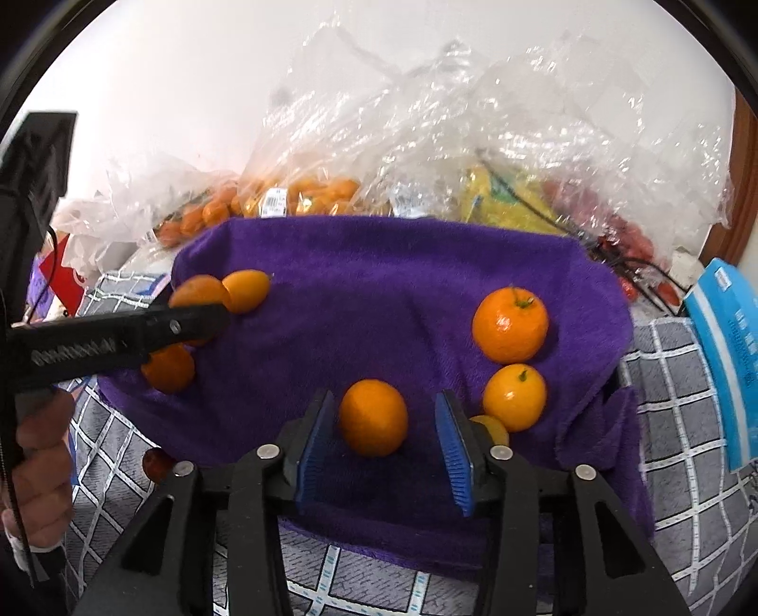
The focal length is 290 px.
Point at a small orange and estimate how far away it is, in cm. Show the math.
Pixel: (372, 417)
Edges: (373, 379), (373, 457)
Span in pixels = 457 - 379 = 78 px
True span ≈ 3.5 cm
Distance = focal length * true span / span in pixels = 290 * 3.5 / 78 = 13.0 cm
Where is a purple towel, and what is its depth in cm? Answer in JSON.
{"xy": [379, 284], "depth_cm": 21.4}
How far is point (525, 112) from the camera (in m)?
0.164
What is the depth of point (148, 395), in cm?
15.6
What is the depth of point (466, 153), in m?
0.225
